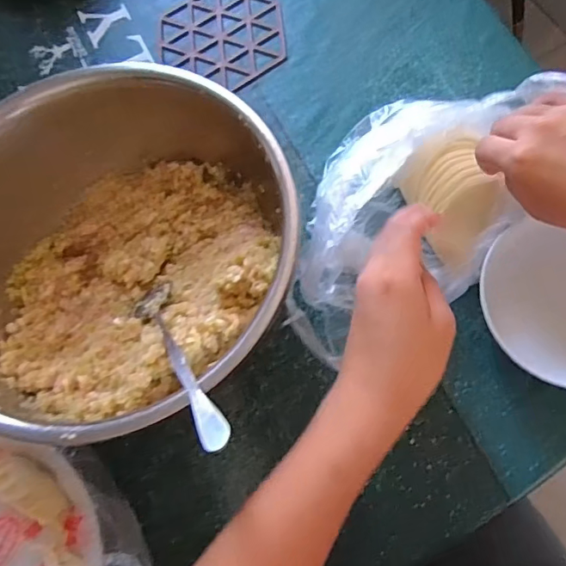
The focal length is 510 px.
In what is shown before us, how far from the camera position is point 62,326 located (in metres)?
0.417

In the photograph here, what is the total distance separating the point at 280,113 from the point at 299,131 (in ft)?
0.087

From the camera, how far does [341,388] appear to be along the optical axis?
29.3 centimetres

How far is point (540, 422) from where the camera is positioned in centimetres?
36.7

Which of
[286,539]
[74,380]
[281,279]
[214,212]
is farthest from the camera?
[214,212]

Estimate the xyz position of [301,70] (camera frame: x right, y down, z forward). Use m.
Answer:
(0.019, -0.209, 0.496)

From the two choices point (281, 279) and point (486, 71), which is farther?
point (486, 71)

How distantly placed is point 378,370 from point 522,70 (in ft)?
1.168

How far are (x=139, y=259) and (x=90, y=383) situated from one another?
0.106 m

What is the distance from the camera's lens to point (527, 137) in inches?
11.46

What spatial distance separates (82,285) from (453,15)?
0.431m

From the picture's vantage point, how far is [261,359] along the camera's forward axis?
409mm

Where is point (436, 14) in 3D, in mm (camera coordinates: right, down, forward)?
(154, -270, 490)

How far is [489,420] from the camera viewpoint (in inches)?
14.69

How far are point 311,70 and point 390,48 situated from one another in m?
0.080

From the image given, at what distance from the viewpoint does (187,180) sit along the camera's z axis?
437mm

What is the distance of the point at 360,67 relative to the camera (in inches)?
19.17

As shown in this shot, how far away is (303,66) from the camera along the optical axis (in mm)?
497

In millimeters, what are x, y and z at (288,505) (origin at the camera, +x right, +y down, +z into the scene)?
(4, 117, 276)

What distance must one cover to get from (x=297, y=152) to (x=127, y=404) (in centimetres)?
26.0

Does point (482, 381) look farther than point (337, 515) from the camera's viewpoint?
Yes

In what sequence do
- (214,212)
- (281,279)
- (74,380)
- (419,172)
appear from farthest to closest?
1. (214,212)
2. (419,172)
3. (74,380)
4. (281,279)
